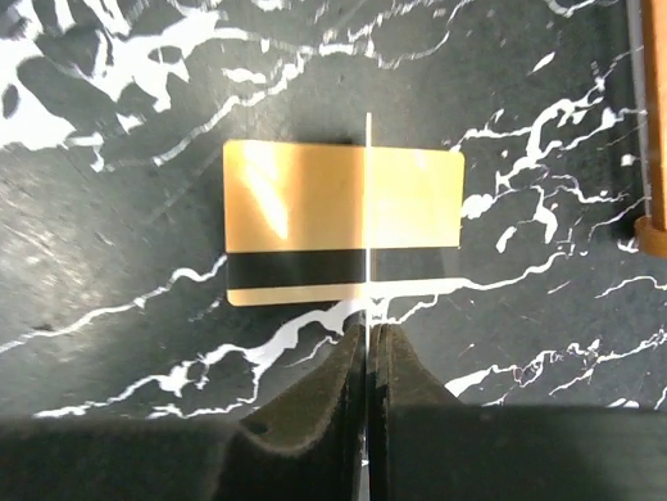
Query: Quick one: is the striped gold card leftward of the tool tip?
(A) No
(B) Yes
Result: B
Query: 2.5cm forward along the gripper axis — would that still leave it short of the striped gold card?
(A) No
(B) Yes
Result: B
